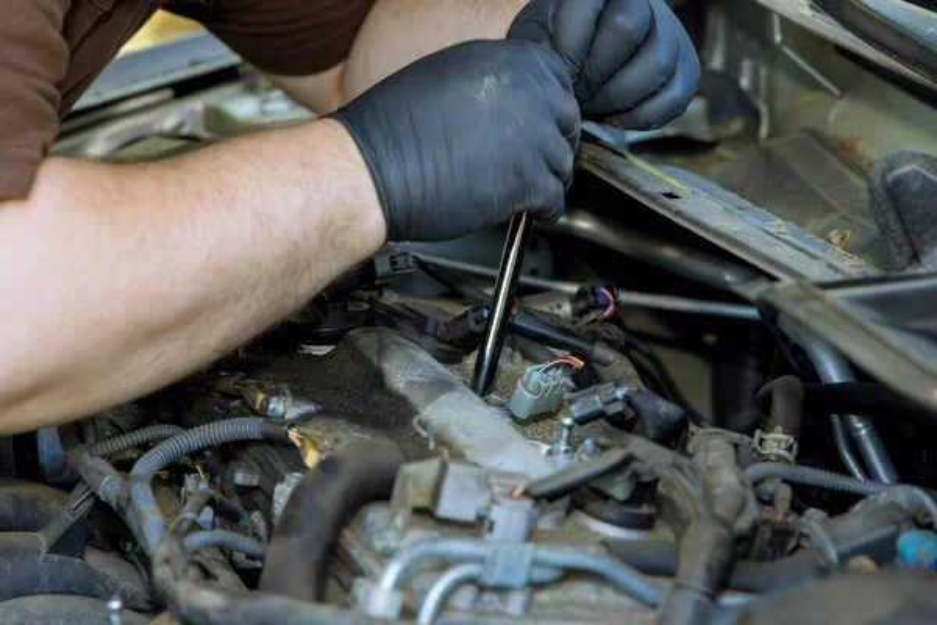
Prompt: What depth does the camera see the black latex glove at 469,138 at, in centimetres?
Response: Around 89.7 cm

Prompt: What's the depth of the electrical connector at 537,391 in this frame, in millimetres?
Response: Around 897 mm

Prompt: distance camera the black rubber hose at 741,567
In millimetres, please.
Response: Around 755 mm

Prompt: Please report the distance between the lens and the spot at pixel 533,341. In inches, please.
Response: Around 39.2 in

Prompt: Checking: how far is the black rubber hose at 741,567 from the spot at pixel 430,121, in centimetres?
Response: Around 30.0 cm

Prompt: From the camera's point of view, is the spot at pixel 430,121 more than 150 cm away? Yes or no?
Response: No

